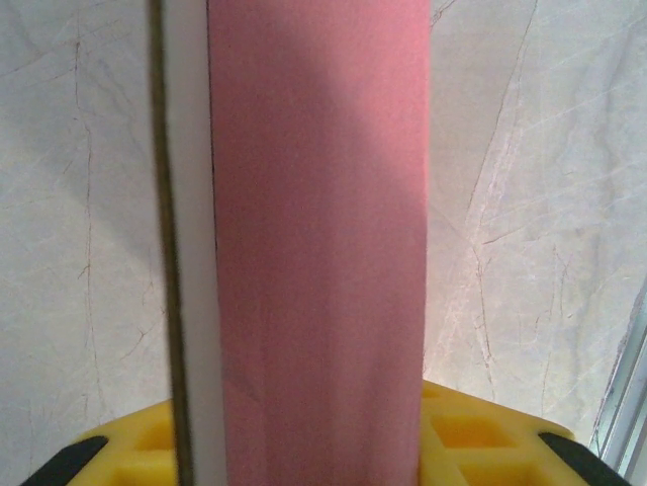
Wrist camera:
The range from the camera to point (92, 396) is 18.4 cm.
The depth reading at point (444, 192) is 18.0 cm.
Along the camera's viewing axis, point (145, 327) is 18.2 cm out.
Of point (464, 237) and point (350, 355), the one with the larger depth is point (464, 237).
